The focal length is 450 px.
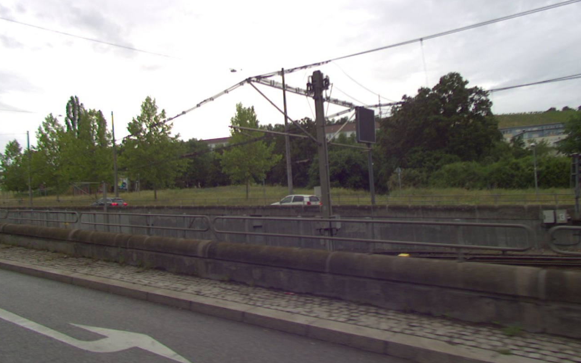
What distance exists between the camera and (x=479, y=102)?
163ft

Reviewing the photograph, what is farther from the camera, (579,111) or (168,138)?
(168,138)

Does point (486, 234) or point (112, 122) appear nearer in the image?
point (486, 234)

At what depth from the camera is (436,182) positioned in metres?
44.2

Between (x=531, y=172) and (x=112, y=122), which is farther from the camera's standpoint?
(x=112, y=122)

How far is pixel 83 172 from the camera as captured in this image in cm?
6385

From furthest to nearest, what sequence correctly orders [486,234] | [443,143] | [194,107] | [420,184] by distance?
[443,143]
[420,184]
[486,234]
[194,107]

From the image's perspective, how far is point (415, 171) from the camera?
46.8m

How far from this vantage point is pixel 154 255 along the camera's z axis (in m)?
8.29

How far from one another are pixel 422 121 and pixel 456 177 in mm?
9187

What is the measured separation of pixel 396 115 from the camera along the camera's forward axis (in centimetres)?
5732

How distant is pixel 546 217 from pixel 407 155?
33.2 metres

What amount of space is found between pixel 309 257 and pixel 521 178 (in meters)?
26.6

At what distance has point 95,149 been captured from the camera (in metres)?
63.7

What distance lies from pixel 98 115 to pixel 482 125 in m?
51.1

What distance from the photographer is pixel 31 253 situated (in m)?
10.7

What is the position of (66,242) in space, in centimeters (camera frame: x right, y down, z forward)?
(-539, 142, 1064)

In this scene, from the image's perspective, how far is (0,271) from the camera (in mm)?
9014

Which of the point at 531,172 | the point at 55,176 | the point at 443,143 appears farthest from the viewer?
the point at 55,176

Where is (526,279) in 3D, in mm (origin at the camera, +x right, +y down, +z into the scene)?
(6375, 2560, 12301)

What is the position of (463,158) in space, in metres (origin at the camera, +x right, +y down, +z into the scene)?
(18.92, -2.42, 49.99)

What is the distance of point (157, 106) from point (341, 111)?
40.9 m

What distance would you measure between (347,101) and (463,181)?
27306mm
